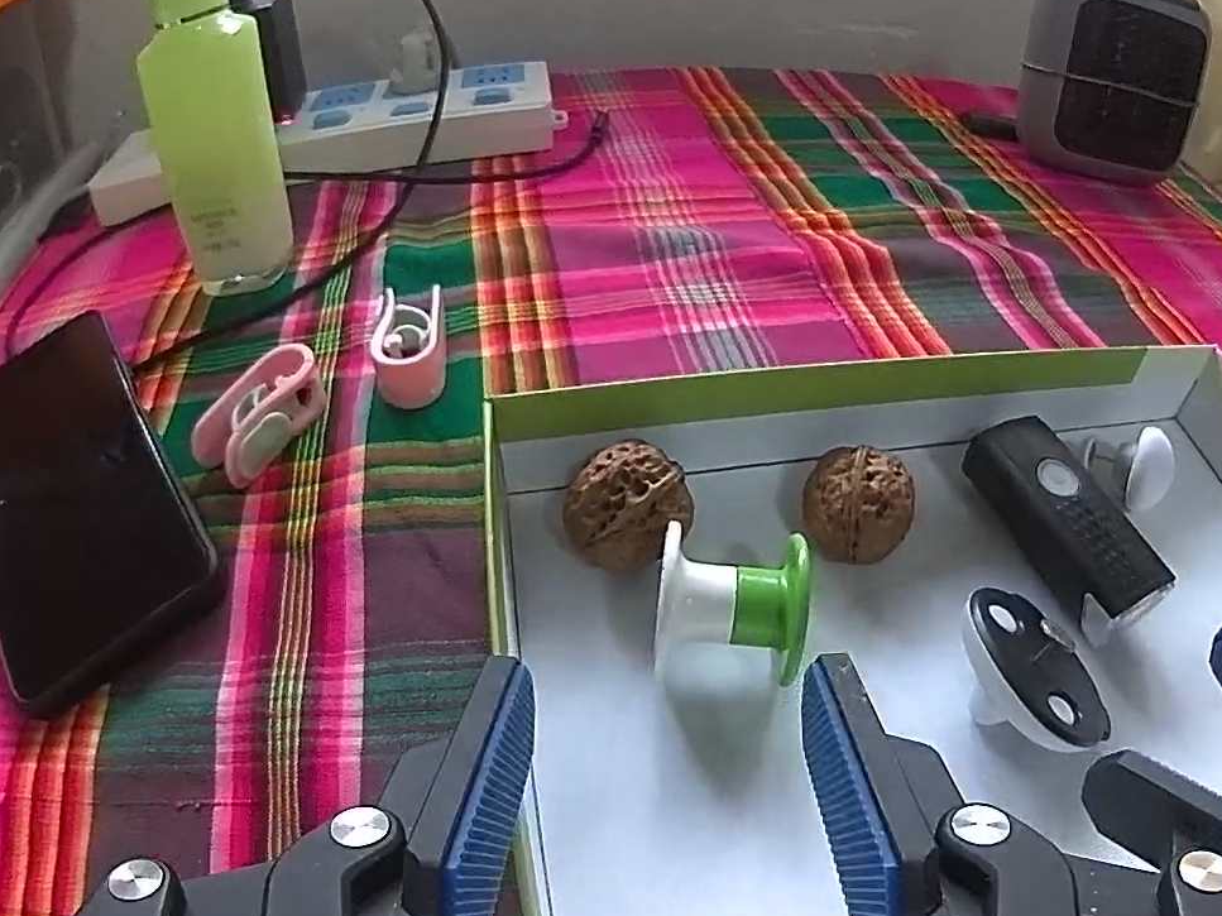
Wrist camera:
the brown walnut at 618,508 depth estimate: 6.9 in
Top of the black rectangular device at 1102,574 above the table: 1.0 in
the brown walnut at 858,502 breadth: 1.1 in
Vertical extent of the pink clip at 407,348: 0.7 in
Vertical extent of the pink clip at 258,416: 0.7 in
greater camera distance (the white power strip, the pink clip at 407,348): the white power strip
